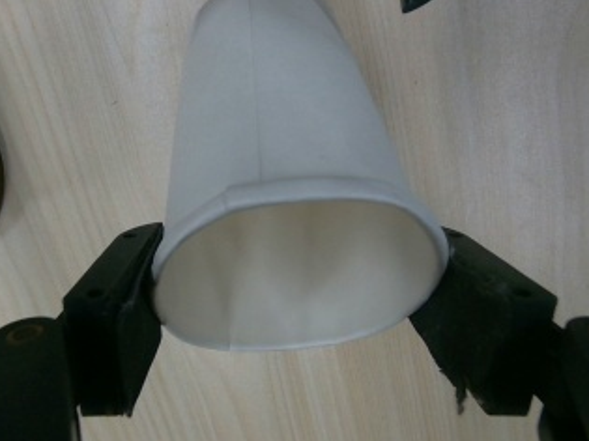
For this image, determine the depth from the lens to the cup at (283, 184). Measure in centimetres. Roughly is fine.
~6 cm

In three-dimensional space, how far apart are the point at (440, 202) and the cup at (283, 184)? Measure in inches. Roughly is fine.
~6 in

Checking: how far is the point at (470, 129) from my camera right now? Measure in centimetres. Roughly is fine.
~19 cm

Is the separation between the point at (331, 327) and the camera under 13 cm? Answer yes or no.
yes

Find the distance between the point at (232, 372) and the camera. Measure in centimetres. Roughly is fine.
~23 cm

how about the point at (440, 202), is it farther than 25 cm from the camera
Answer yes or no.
no

